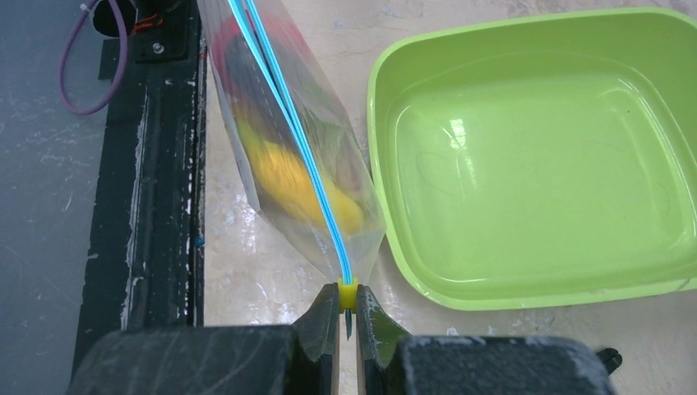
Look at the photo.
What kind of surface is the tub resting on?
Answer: A pale, worn, shiny surface
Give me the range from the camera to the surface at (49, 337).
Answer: 359 millimeters
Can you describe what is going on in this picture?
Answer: A dark two-fingered gripper is holding the yellow slider at the end of a clear bag's blue zip strip. The bag has colorful red, yellow and dark items inside, and a green plastic tub sits to its right. A black metal rail or frame and a purple loop are on the left.
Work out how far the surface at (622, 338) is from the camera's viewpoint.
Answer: 340 millimeters
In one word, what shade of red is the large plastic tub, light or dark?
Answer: Green
